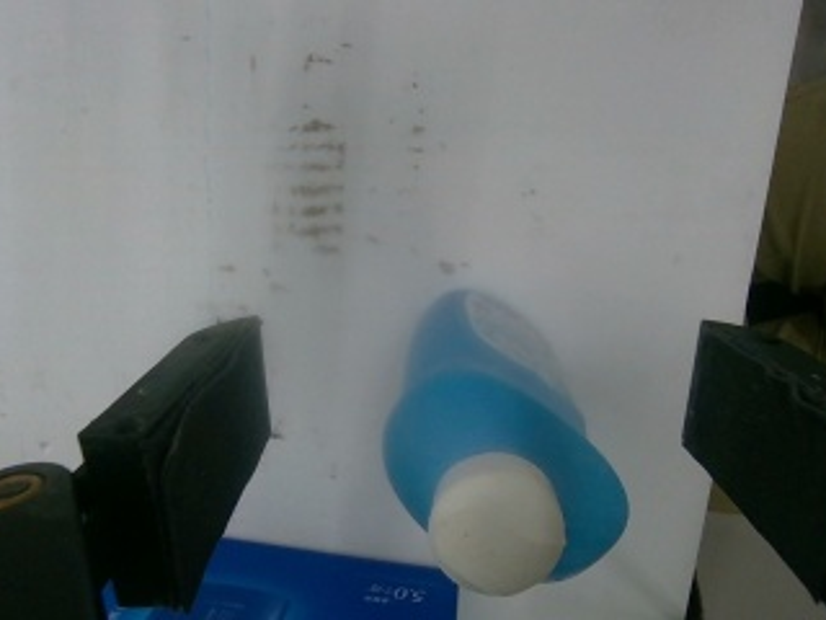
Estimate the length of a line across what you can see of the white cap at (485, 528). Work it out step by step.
True size ≈ 3.2 cm
Opposite edges: (432, 546), (559, 503)
Apparent size = √((559 − 432)² + (546 − 503)²) = 134 px
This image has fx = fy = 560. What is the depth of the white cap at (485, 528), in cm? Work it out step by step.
Distance = focal length × true size ÷ apparent size = 560 × 3.2 ÷ 134 = 13.4 cm
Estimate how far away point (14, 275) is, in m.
0.336
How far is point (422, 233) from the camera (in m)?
0.309
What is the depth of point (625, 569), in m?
0.336
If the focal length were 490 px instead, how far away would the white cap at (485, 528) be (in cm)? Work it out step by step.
Distance = focal length × true size ÷ apparent size = 490 × 3.2 ÷ 134 = 11.7 cm
